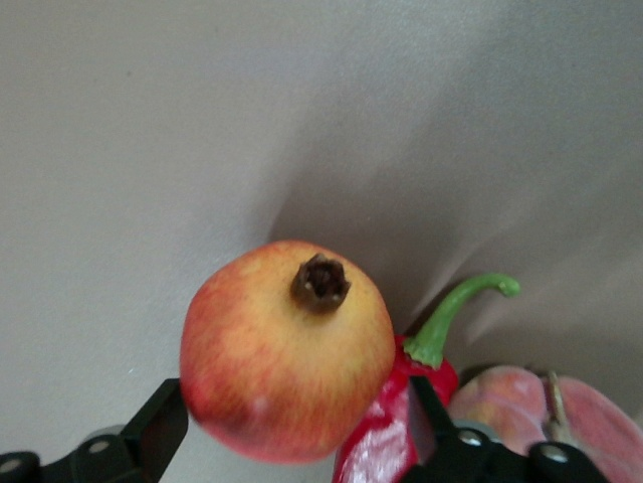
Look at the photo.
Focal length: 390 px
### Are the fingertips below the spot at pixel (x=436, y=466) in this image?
no

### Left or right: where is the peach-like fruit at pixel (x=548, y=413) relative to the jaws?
right

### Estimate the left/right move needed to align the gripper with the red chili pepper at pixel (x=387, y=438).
3.8 centimeters right

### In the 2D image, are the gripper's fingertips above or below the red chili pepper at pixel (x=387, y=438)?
above

